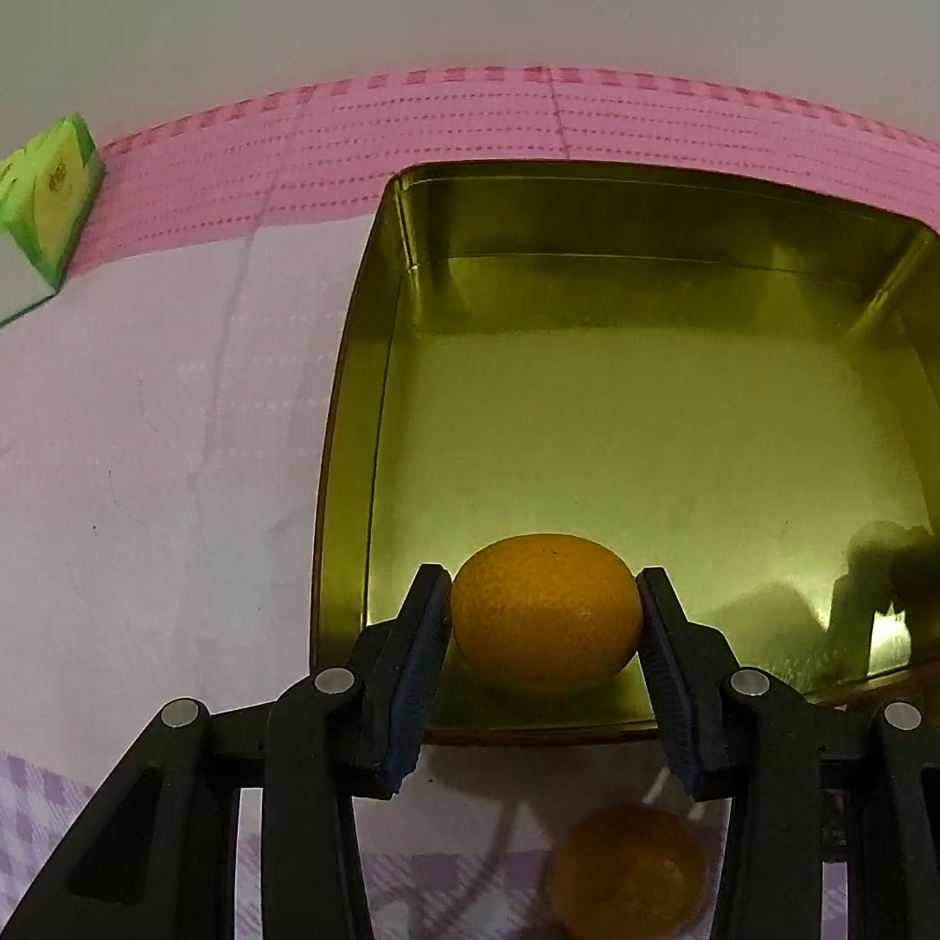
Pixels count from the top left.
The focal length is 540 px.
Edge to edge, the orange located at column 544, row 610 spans 3.8 cm.
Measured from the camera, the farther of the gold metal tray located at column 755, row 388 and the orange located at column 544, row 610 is the gold metal tray.
